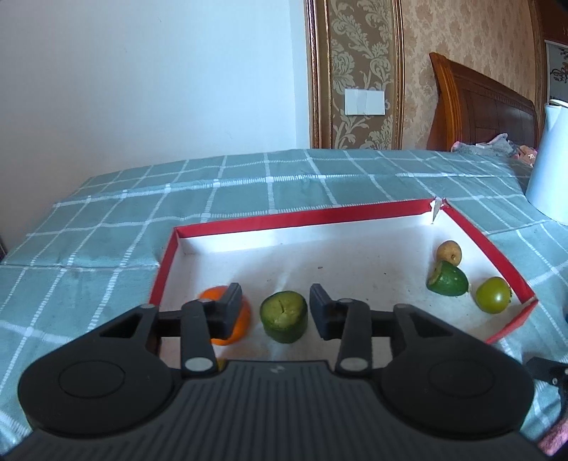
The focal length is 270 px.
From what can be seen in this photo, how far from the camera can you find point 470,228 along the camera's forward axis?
240 millimetres

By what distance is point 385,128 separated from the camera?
2.867ft

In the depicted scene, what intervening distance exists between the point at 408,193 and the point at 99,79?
843 mm

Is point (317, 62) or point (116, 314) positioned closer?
point (116, 314)

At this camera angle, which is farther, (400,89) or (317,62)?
(400,89)

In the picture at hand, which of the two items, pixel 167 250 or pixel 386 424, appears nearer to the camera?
pixel 386 424

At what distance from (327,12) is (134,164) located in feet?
2.497

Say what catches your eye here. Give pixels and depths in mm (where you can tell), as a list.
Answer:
- box [355, 213]: 285 mm
- green cut fruit [284, 316]: 166 mm
- green tomato [492, 295]: 163 mm
- small pear [449, 253]: 220 mm
- orange [241, 319]

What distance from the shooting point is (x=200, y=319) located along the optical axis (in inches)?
3.31

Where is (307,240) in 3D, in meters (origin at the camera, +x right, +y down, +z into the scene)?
(0.033, 0.017, 0.284)

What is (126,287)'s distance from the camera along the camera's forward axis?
9.15 inches

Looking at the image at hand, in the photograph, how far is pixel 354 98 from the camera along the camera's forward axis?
776 millimetres

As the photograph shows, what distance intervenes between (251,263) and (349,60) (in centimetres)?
76.5

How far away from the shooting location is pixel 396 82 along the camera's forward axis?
2.624 feet

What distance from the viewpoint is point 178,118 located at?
71.3cm

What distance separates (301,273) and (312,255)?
0.094 feet

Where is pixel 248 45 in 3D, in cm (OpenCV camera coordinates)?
(-8.7, -54.4, 67.0)

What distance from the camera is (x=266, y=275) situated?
24.2 cm
